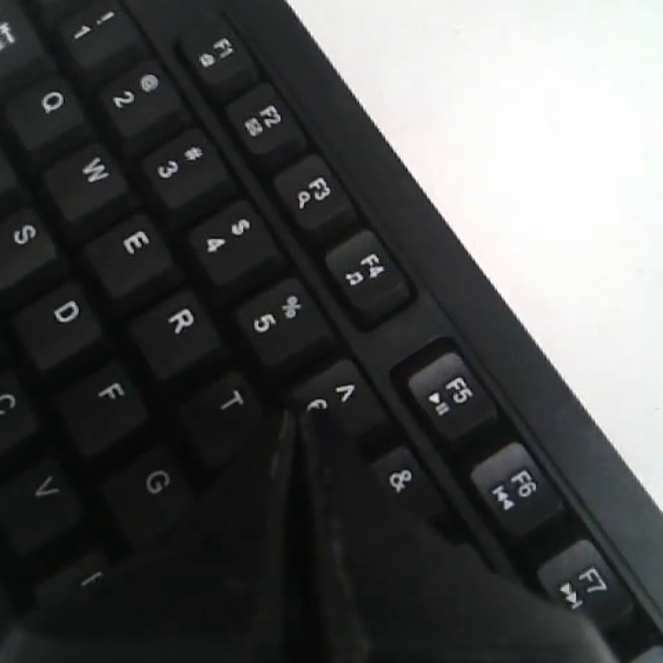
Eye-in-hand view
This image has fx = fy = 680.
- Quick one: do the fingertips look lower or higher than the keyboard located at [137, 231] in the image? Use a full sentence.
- In the image, the fingertips appear lower than the keyboard located at [137, 231].
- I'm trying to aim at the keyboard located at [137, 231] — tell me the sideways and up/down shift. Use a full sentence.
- Move 3.1 cm left and 3.9 cm up to align with the keyboard.
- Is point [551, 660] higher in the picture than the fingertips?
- No.
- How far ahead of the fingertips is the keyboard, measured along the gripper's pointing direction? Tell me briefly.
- Roughly 3.3 cm ahead of the tips.
